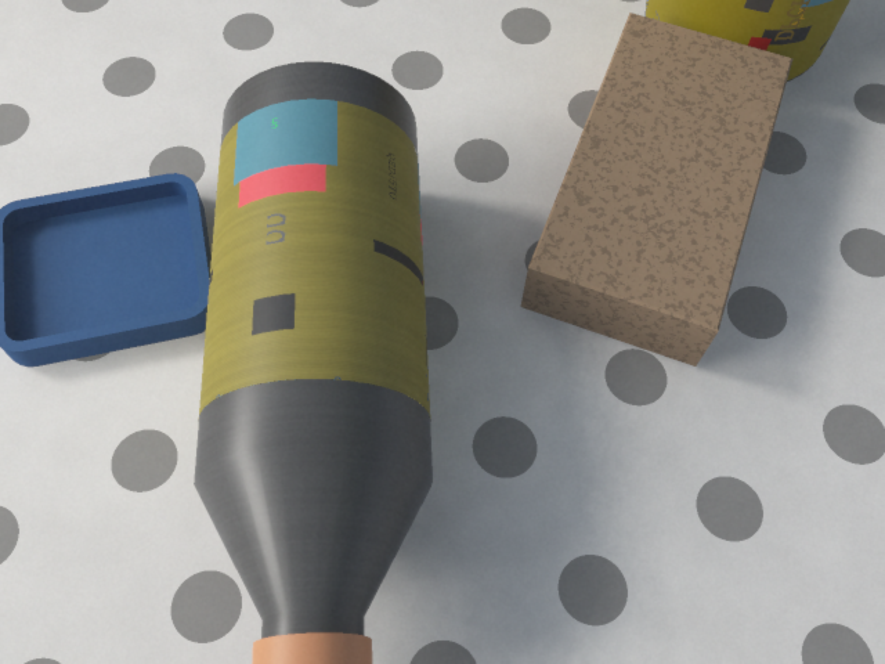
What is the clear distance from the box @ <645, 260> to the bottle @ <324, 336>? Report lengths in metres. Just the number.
0.034

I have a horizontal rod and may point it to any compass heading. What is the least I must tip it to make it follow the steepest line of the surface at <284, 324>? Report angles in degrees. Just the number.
9

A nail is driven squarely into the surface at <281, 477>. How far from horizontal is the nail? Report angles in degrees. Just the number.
60

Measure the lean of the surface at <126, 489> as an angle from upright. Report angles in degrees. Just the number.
90

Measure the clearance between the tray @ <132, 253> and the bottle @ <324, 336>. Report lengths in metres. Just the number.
0.011

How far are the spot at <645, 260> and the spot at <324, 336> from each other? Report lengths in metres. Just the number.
0.113

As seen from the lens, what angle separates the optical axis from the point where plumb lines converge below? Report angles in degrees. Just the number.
27

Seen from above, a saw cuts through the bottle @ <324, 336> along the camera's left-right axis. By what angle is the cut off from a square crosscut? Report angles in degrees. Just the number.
5

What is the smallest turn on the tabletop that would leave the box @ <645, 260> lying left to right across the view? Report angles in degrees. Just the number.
69

